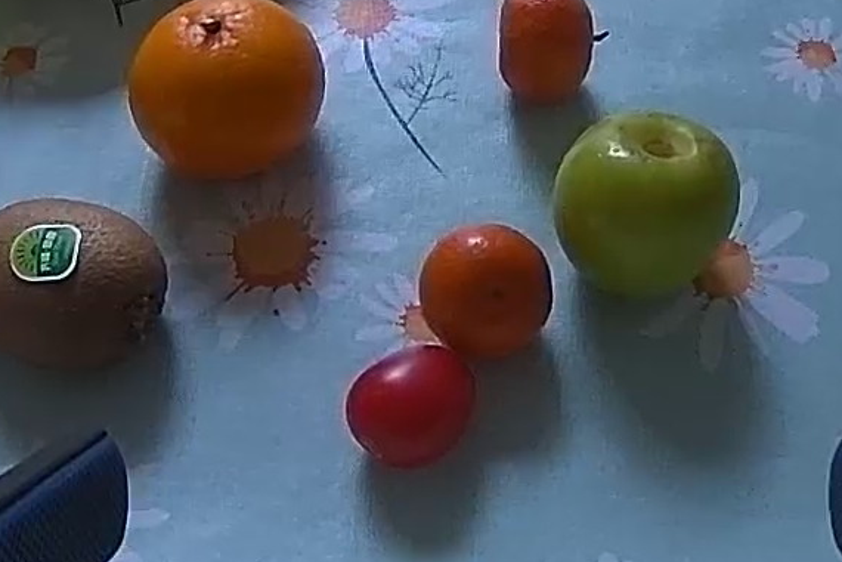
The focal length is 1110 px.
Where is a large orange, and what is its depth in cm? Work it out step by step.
Pixel: (231, 71)
Opposite edges: (142, 134), (311, 33)
Span in the image = sqrt((311 - 142)**2 + (134 - 33)**2) = 197 px
Physical span ~ 6.0 cm
Distance from the camera = focal length * physical span / span in the image = 1110 * 6.0 / 197 = 33.8 cm
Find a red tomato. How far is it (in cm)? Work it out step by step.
Pixel: (411, 405)
Opposite edges: (353, 437), (472, 377)
Span in the image = sqrt((472 - 353)**2 + (437 - 377)**2) = 133 px
Physical span ~ 3.4 cm
Distance from the camera = focal length * physical span / span in the image = 1110 * 3.4 / 133 = 28.4 cm
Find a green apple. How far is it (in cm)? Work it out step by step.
Pixel: (641, 185)
Opposite edges: (554, 204), (737, 204)
Span in the image = 737 - 554 = 183 px
Physical span ~ 5.0 cm
Distance from the camera = focal length * physical span / span in the image = 1110 * 5.0 / 183 = 30.3 cm
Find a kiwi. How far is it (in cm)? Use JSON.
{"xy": [67, 286], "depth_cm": 28.2}
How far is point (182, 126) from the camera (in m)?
0.319
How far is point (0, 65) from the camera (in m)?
0.376
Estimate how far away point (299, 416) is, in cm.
29.6
